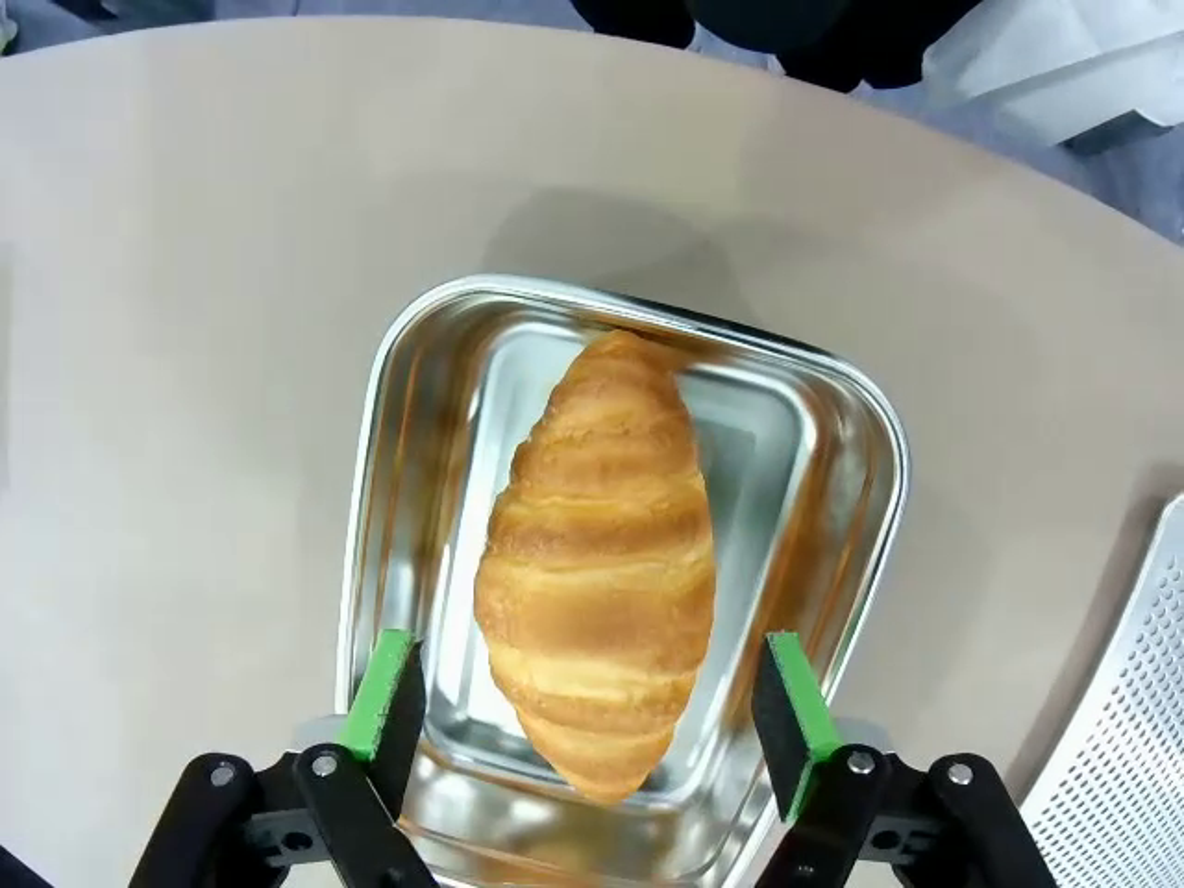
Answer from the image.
Q1. Is the golden croissant more than 29 millimeters wide, edge to edge?
1: Yes
2: No
A1. 1

Q2. Tell me the distance from the viewpoint to the shared croissant tin.
1: 361 millimeters
2: 171 millimeters
A2. 2

Q3. What's the depth of the open steel container in this frame?
1: 95 millimeters
2: 174 millimeters
3: 319 millimeters
A3. 2

